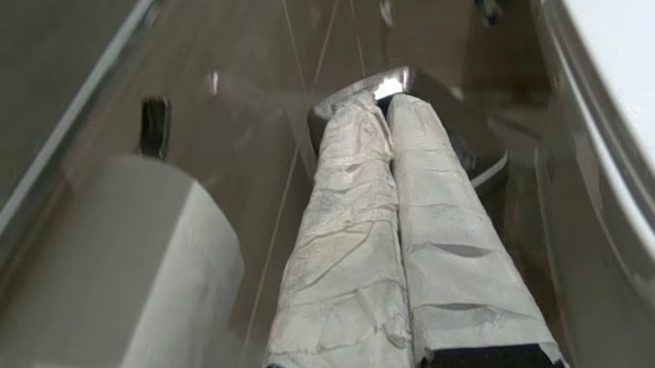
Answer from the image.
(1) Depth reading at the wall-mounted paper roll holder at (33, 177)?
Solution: 13.8 centimetres
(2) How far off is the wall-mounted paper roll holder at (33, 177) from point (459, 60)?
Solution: 98.7 centimetres
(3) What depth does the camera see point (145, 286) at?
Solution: 22.1 centimetres
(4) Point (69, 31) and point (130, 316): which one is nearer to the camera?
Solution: point (69, 31)
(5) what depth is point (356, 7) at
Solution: 99.0 centimetres
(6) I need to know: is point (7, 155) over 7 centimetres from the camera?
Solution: yes
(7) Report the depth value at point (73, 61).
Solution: 16.4 centimetres
